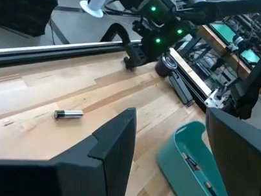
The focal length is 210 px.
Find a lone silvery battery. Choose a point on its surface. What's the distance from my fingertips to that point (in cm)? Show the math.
Where the fingertips would meet: pixel (174, 118), depth ≈ 11.0 cm
Lone silvery battery: pixel (68, 115), depth ≈ 38.9 cm
Ahead = object depth − fingertip depth = 38.9 − 11.0 = 27.9 cm
Right of the fingertips ≈ -17.1 cm
Down from the fingertips ≈ 4.4 cm
Total distance = √(ahead² + right² + down²) = √(27.9² + (-17.1)² + 4.4²) = 33.0 cm
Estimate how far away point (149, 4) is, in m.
0.467
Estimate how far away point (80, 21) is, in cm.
228.1
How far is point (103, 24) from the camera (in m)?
2.547
